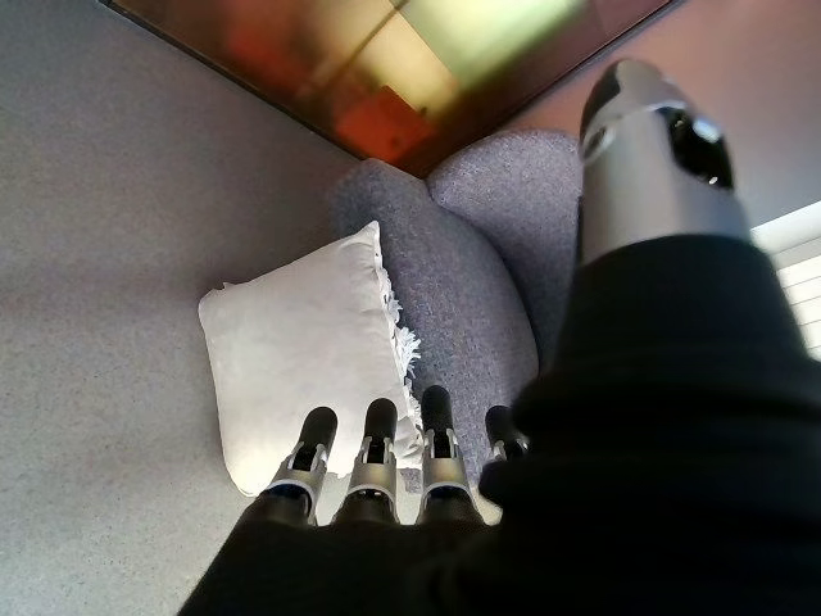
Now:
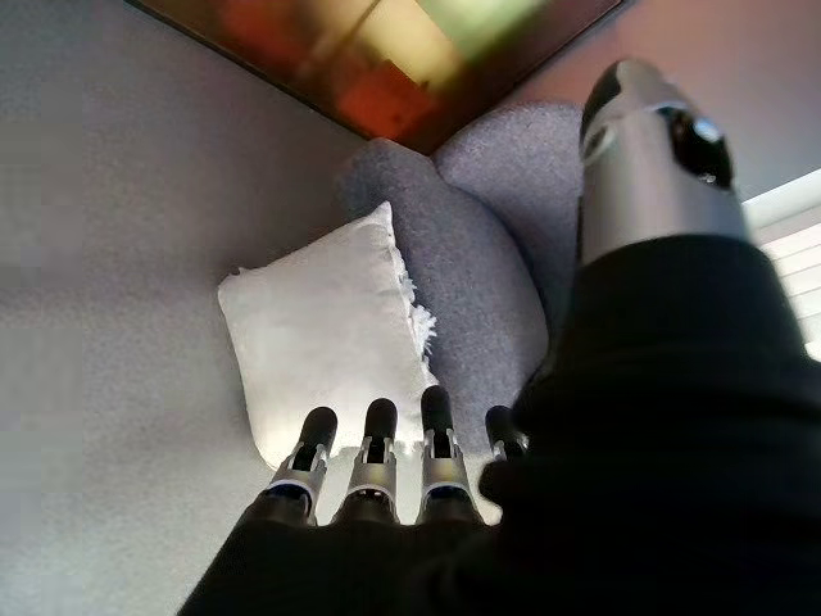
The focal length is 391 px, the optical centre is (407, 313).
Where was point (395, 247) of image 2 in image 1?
[382, 266]
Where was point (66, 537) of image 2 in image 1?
[15, 560]
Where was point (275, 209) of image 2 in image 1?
[265, 225]
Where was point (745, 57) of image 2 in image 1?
[736, 94]
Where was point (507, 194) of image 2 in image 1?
[499, 218]
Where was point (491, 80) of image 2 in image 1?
[488, 108]
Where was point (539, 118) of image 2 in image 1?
[532, 145]
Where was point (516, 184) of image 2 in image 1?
[508, 209]
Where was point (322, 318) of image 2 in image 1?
[302, 337]
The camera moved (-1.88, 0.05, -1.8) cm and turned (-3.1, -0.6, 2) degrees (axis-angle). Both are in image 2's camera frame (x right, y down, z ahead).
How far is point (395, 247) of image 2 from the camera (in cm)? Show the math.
In image 1: (382, 266)
Lens distortion: small
With the camera's turn undone = (382, 266) rotated by (3.1, 0.6, -2) degrees = (384, 245)
Disparity in x = 384 - 395 = -11 px
Pixels from centre = 384 - 407 = -23 px
Depth = (focal length * move right - pixels from centre * move ahead) / disparity = (391 * (-1.88) - (-23) * (-1.8)) / (-11) = (-735.08 - 41.4) / (-11) = -776.48 / (-11) = 70.6 cm
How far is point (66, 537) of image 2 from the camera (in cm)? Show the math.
In image 1: (15, 560)
Lens distortion: too large to triangulate
Depth by eye ≈ 50.5 cm
